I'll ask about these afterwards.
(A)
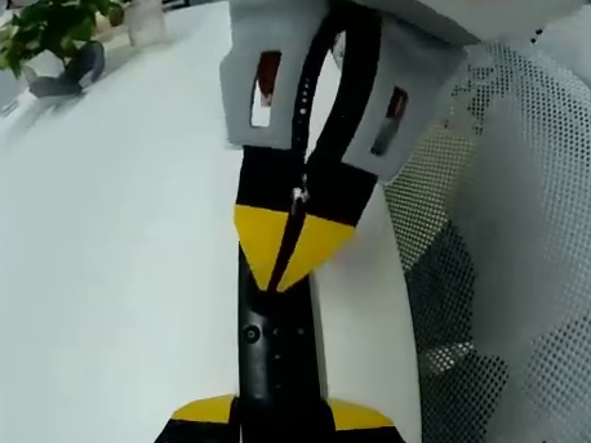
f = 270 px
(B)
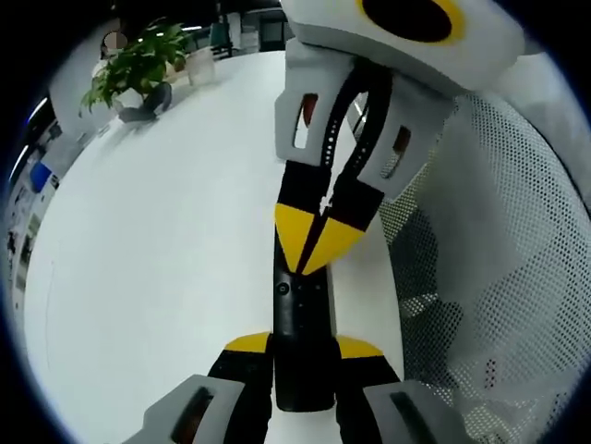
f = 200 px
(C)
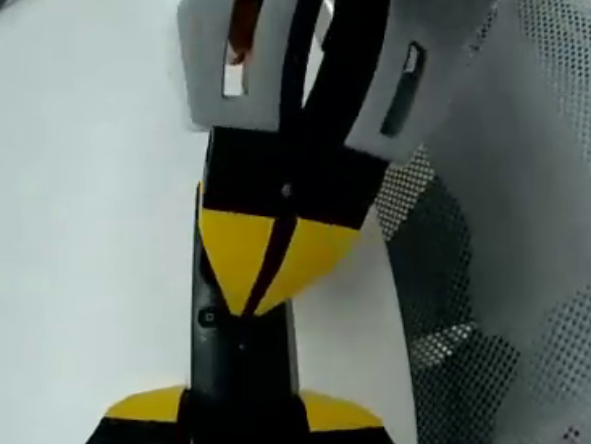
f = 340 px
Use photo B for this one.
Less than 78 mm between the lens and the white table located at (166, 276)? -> no
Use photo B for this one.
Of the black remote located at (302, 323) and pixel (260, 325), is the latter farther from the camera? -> yes
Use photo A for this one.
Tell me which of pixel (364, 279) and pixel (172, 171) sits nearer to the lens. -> pixel (364, 279)
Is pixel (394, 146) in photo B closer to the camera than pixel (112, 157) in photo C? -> yes
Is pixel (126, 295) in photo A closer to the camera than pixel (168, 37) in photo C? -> yes
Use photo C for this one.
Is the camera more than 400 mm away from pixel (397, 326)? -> no
